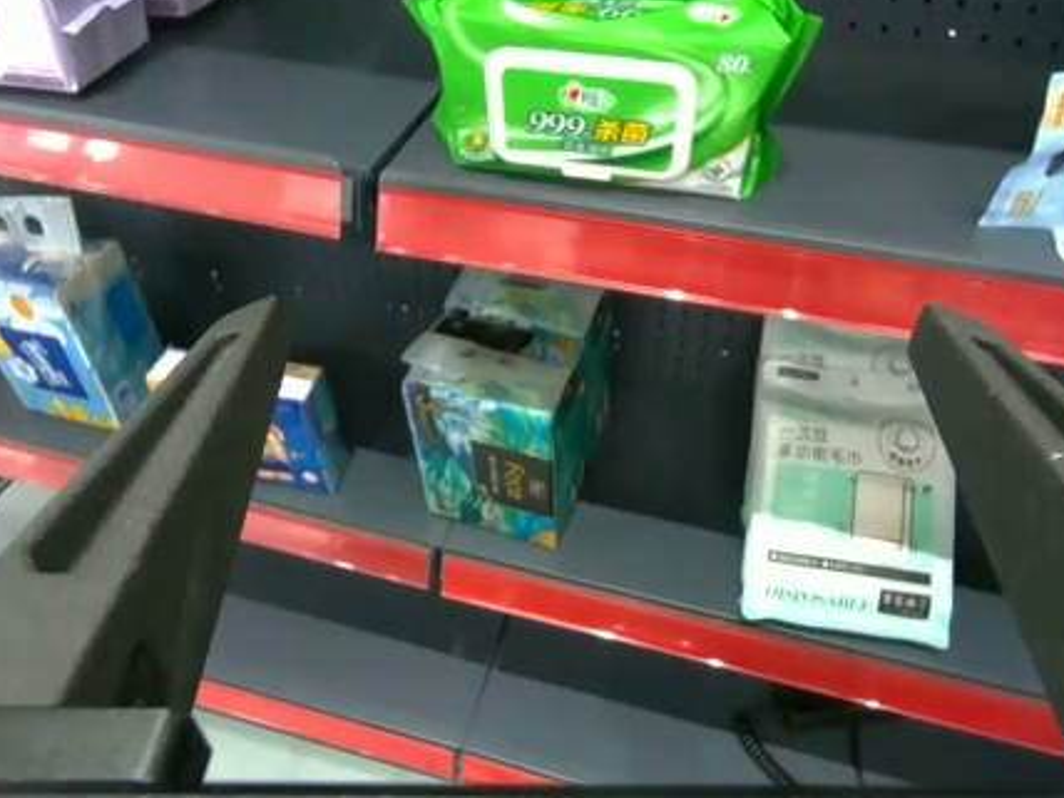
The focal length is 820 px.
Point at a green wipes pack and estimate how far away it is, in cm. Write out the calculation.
Pixel: (620, 80)
Edge pixels: (441, 73), (784, 95)
Size in the image = √((784 - 441)² + (95 - 73)²) = 344 px
Real size ≈ 18.6 cm
Depth = focal length × real size / size in the image = 820 × 18.6 / 344 = 44.3 cm
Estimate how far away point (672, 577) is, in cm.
73.1
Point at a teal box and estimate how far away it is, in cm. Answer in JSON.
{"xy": [55, 309], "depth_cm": 72.3}
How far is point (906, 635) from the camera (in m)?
0.68
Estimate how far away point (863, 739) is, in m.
0.96
